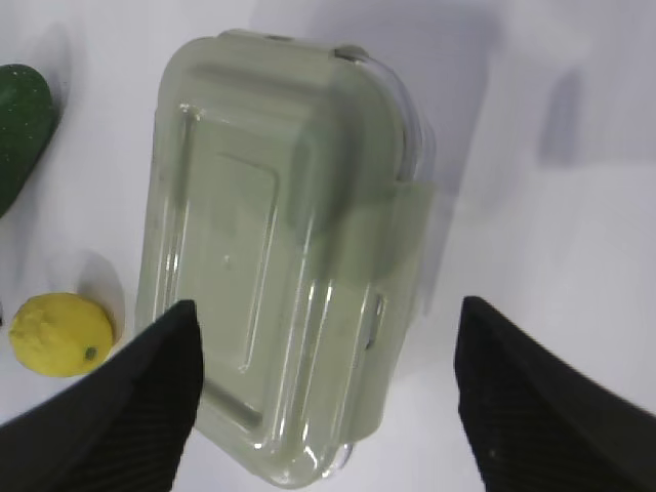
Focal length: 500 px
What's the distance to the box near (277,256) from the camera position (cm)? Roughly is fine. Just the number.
15
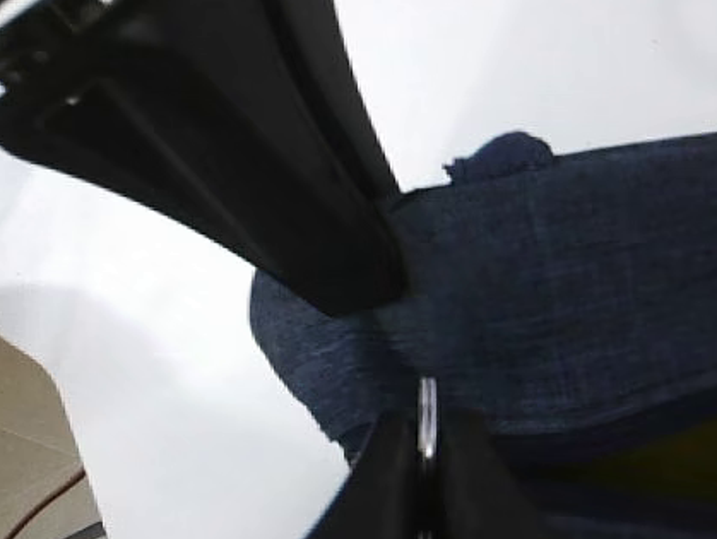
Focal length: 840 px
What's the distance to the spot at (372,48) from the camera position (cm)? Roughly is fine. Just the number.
44
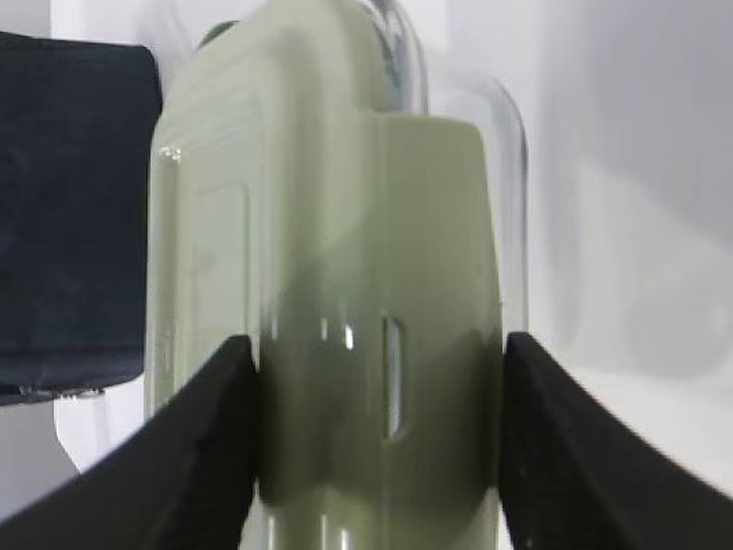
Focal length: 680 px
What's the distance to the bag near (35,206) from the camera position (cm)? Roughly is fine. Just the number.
41
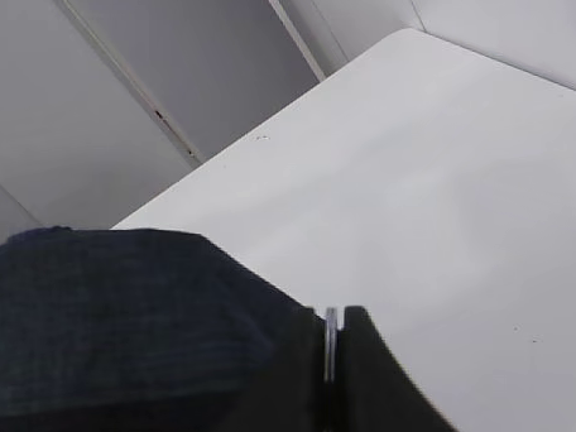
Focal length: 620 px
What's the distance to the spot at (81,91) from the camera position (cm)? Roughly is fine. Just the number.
135
